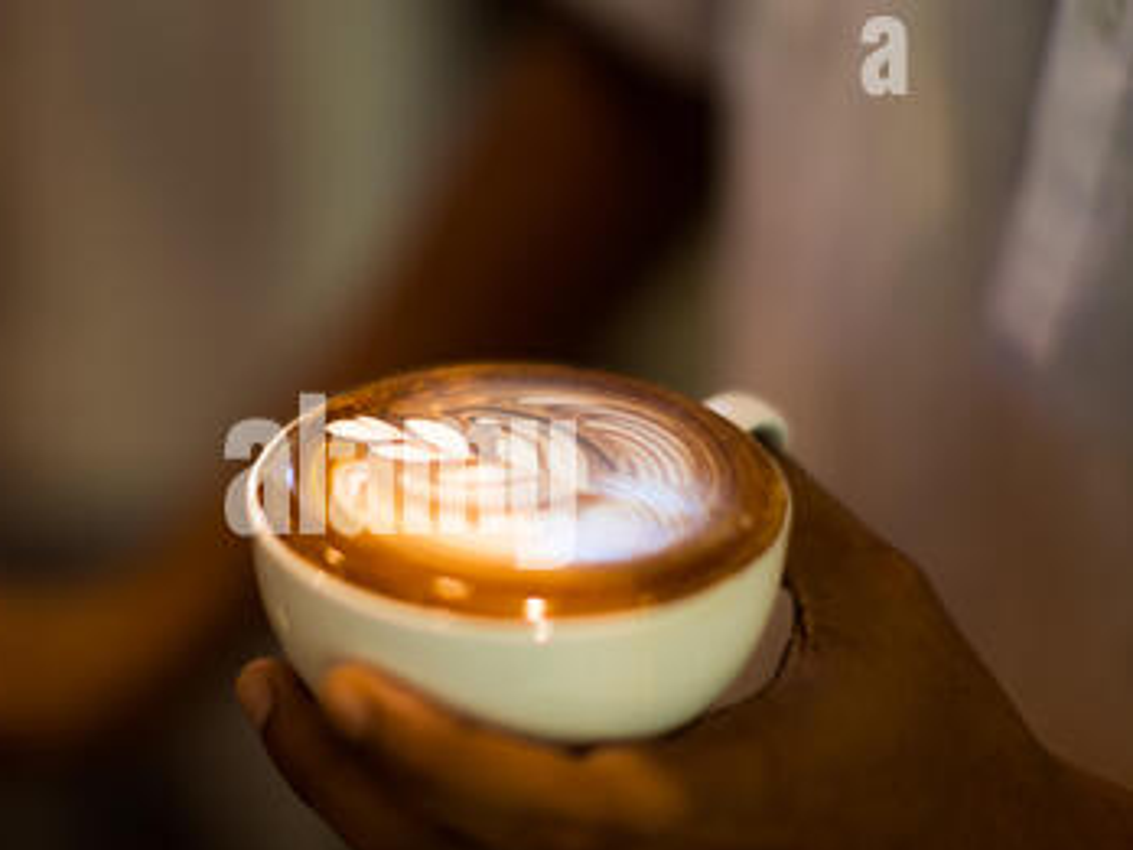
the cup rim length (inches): 3.8
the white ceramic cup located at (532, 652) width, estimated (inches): 3.6
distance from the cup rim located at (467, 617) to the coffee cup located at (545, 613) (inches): 0.6
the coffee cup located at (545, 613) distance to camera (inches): 14.6
